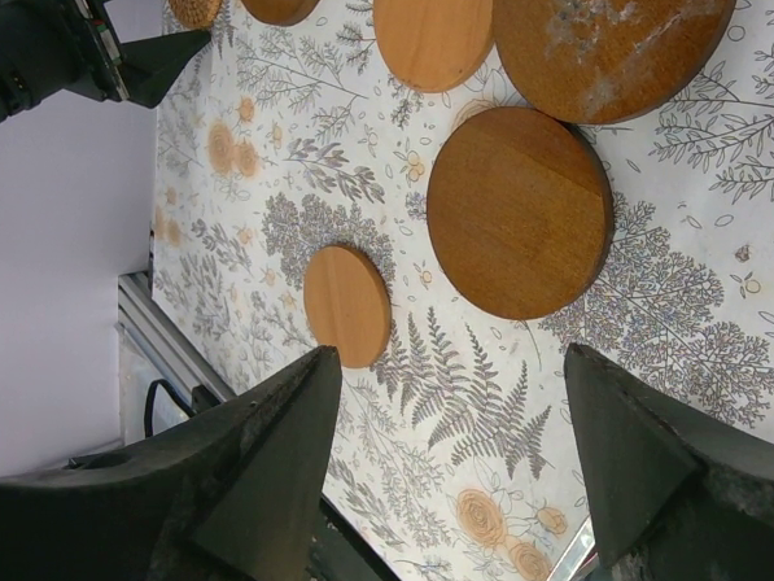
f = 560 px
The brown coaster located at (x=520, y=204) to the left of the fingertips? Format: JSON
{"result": false}
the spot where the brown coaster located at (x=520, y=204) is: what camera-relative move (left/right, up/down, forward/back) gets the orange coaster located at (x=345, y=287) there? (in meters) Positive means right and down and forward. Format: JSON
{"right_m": 0.109, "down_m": -0.041, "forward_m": -0.110}
